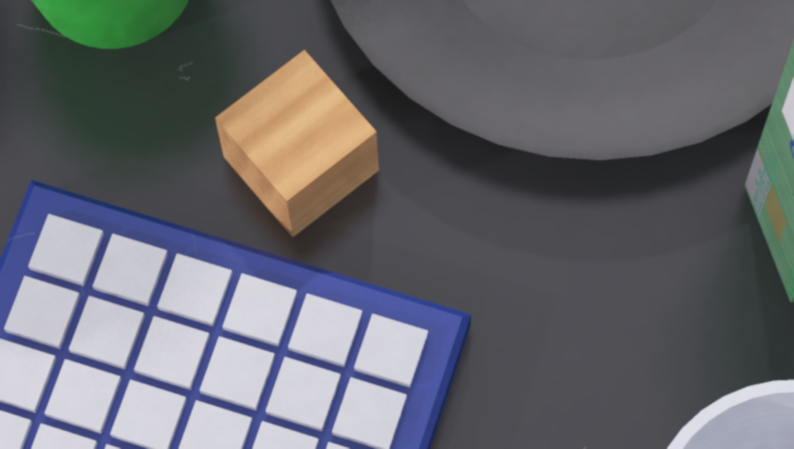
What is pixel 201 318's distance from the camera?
0.72 m

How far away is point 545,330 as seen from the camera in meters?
0.74

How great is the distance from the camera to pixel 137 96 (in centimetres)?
76.1

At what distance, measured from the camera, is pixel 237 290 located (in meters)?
0.72

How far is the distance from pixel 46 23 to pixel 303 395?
14.1cm

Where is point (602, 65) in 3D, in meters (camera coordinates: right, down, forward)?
(0.059, -0.046, 0.757)

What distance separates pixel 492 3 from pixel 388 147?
0.173 ft

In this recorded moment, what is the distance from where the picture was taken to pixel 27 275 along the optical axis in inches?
28.72

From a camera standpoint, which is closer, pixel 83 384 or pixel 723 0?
pixel 83 384

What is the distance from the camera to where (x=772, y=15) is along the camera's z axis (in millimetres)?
754

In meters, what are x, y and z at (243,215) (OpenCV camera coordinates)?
(-0.044, -0.003, 0.749)

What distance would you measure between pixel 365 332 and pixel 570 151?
0.08 m

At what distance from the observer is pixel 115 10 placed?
0.73 meters

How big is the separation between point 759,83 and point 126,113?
181 mm

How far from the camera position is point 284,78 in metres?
0.73

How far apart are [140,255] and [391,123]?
0.08 m

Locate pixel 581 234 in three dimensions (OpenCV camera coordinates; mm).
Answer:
(52, 3, 746)

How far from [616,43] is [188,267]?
0.14 metres

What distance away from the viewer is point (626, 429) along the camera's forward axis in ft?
2.39
